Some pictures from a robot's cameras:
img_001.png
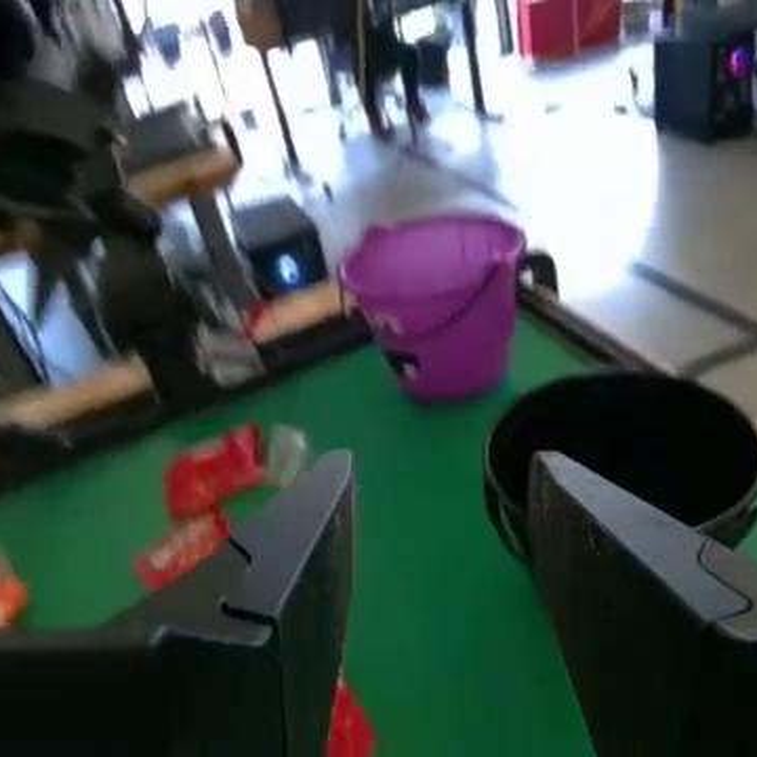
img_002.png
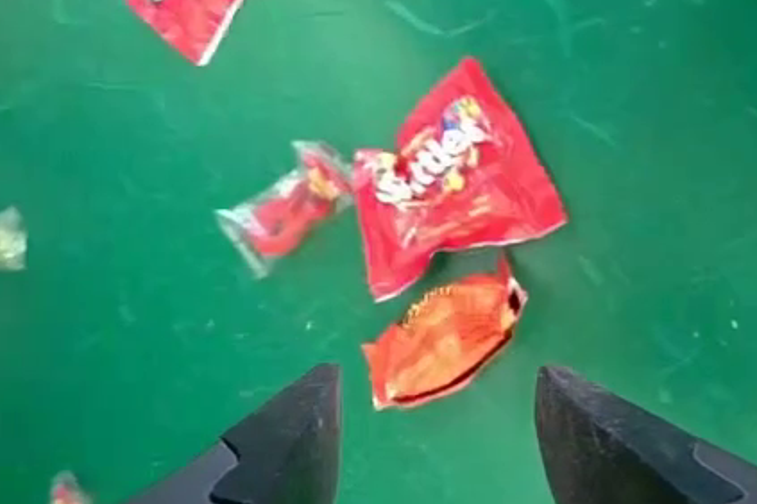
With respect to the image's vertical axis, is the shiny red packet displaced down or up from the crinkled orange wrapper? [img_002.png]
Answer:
Up.
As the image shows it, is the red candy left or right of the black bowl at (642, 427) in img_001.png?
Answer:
Left.
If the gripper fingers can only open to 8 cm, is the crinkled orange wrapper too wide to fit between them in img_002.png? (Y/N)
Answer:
N.
